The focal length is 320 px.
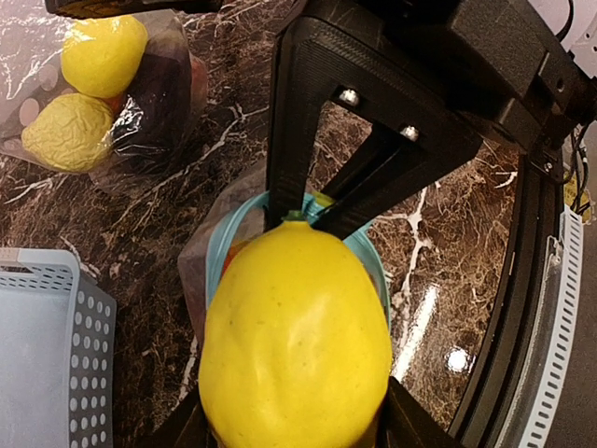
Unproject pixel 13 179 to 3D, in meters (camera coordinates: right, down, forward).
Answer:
(-0.357, -0.059, 0.302)

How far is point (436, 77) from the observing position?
0.243ft

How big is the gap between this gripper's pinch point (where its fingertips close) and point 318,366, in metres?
0.034

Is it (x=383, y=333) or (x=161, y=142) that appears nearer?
(x=383, y=333)

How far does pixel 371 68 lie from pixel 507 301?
0.299m

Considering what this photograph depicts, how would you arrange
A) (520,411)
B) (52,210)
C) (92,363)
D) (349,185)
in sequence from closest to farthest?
(349,185) < (92,363) < (520,411) < (52,210)

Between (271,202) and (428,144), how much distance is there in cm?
5.1

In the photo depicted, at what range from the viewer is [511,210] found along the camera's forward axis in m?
0.312

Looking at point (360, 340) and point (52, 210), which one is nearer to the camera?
point (360, 340)

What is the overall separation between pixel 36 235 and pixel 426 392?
0.414 metres

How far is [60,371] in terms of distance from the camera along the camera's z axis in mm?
215

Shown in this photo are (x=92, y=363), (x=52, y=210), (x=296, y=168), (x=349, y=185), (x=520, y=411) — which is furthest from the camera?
(x=52, y=210)

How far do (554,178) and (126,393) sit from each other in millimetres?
550

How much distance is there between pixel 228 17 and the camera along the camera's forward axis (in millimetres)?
460

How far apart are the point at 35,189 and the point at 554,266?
2.021 ft

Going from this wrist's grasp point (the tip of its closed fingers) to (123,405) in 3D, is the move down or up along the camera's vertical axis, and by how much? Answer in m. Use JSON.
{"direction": "down", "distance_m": 0.095}

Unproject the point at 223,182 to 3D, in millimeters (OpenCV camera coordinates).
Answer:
(-66, -42, 309)

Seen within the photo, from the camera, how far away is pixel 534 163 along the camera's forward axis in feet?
1.110

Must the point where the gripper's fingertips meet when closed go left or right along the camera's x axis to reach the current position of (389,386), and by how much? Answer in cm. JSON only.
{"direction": "right", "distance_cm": 2.7}

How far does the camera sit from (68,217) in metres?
0.283

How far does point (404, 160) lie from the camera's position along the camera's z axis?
97 millimetres

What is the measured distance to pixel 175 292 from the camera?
10.18 inches

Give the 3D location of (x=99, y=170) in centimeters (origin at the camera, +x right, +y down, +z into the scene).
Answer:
(-17.2, -5.0, 25.1)

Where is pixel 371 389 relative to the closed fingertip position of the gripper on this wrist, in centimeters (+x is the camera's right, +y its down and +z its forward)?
(1.8, -1.2, -2.0)

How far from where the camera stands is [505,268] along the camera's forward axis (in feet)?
0.919

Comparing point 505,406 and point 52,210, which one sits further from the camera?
point 52,210
